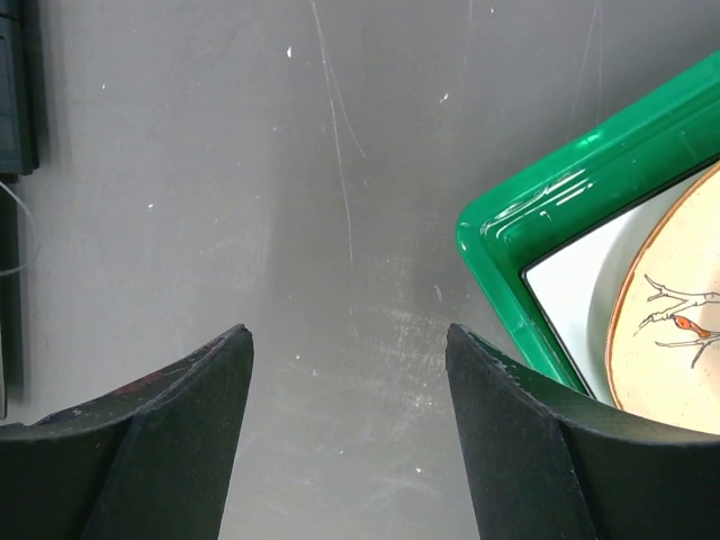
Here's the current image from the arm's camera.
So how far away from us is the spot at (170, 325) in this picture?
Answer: 13.8 inches
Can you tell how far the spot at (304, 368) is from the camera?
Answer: 12.4 inches
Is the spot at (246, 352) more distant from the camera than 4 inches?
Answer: Yes
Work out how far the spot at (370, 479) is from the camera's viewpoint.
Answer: 12.0 inches
